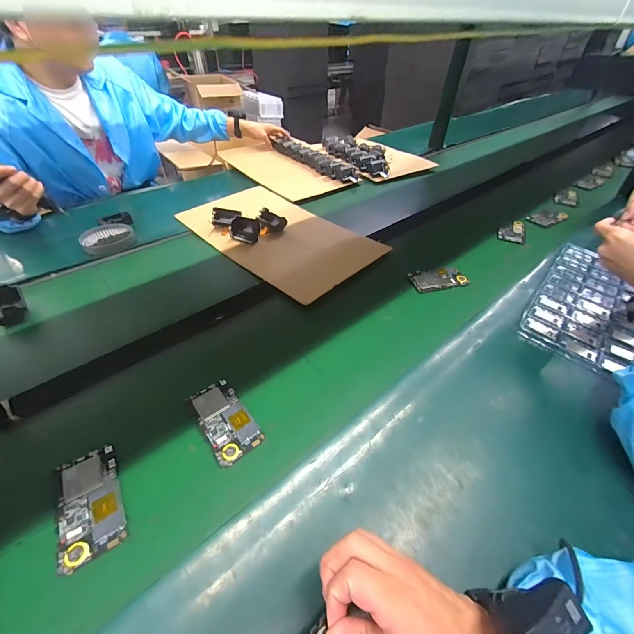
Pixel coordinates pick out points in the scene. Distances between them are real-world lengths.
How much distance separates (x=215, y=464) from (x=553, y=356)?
56.1 centimetres

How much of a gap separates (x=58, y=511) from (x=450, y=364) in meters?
0.555

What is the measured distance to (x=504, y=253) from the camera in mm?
803

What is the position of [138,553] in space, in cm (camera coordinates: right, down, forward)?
(-18.9, 25.0, 33.7)

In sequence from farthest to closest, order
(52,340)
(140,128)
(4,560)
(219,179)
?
(219,179)
(140,128)
(52,340)
(4,560)

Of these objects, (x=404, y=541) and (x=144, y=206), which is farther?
(x=144, y=206)

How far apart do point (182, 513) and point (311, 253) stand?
1.824ft

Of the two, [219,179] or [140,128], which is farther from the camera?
[219,179]

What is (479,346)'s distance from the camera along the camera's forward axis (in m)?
0.548

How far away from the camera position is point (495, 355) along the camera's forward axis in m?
0.541

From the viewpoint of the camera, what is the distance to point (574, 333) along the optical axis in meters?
0.585

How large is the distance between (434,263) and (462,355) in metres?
0.684

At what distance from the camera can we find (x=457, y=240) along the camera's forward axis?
103.7cm

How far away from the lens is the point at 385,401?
46.9cm

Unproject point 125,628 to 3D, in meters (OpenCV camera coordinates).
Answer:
(-0.176, 0.287, 0.293)

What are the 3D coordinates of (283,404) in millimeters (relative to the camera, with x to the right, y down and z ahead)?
(-51, 131, 477)

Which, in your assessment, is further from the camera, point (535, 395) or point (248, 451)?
point (535, 395)

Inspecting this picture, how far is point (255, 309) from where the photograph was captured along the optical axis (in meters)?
0.658

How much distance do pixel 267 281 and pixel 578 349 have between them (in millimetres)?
590

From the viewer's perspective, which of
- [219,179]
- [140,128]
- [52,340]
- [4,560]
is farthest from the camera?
[219,179]

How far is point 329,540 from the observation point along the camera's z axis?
0.355 m

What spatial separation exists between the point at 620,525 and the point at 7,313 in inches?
37.72

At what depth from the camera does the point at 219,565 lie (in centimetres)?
32.6
